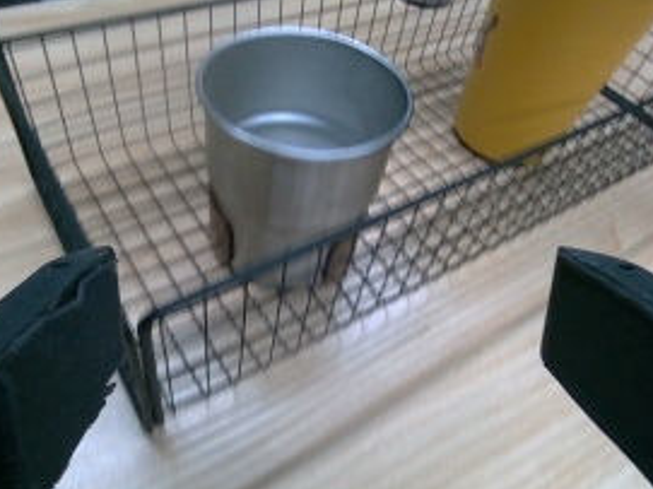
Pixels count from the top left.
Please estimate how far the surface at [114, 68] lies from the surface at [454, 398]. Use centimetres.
That's roughly 27.0 cm.
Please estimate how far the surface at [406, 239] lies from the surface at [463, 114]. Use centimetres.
That's roughly 9.2 cm.
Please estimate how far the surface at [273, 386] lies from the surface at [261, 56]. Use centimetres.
That's roughly 13.4 cm.
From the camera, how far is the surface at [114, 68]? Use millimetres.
It's 314 mm away.
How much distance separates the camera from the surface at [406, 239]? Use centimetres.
Roughly 26.5 cm.
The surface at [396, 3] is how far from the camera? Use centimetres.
That's 42.3 cm.
